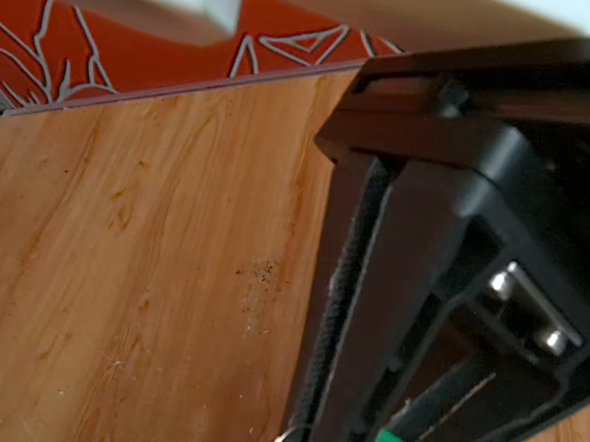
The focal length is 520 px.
Input: Estimate how far the spot at pixel (x=399, y=333) lies from the spot at pixel (x=429, y=120) in the physical scene. (Unit: meters) Digits only.
Output: 0.039
Input: Estimate how far the spot at pixel (x=257, y=261) lies from the spot at pixel (x=26, y=327) in the physical scene. (Unit: meters) Digits only.
Output: 0.199
Input: Estimate how far the spot at pixel (x=124, y=262) lies from the spot at pixel (x=102, y=387) in the physical scene. (Unit: meters) Digits only.
Output: 0.112
Input: the depth at the spot at pixel (x=399, y=333)? (Unit: meters) Digits only.
Output: 0.090
Input: What's the depth of the spot at pixel (x=124, y=262) in this frame? (Unit: meters) Digits only.
Output: 0.476
Input: depth of the spot at pixel (x=26, y=327)
(Unit: meters) Digits only.
Output: 0.460
